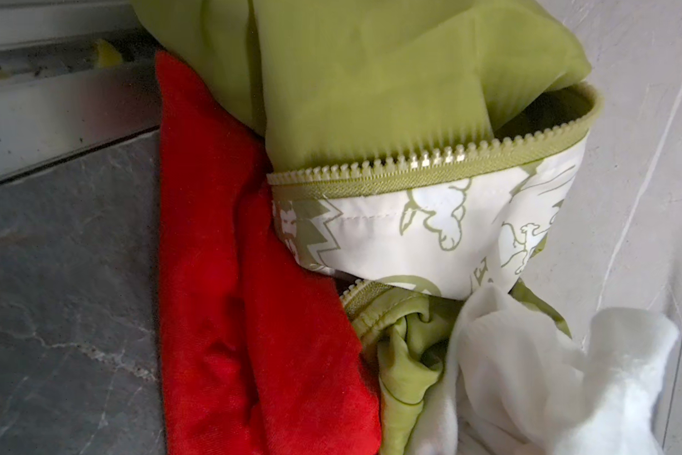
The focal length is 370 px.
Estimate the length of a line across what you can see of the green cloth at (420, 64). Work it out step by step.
True size ≈ 13.4 cm
Edges: (190, 64), (588, 64)
Apparent size = 588 - 190 = 398 px
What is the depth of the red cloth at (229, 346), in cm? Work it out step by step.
True size ≈ 6.5 cm
Edges: (161, 364), (345, 318)
Apparent size = √((345 - 161)² + (364 - 318)²) = 190 px
Distance from the camera = focal length · true size / apparent size = 370 · 6.5 / 190 = 12.7 cm
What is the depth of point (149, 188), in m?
0.128
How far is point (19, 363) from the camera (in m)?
0.098
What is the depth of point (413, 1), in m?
0.100
